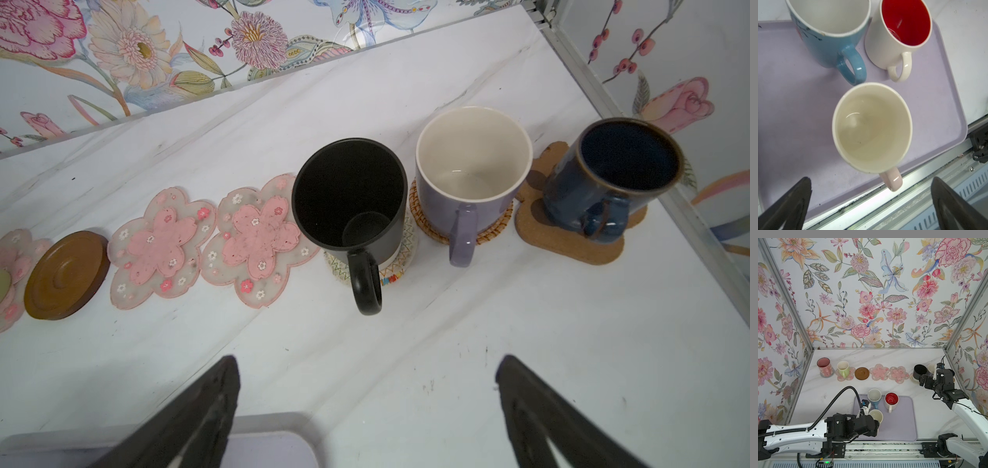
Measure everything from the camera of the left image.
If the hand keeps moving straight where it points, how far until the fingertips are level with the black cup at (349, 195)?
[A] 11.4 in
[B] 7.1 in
B
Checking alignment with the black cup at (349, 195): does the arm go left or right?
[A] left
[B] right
A
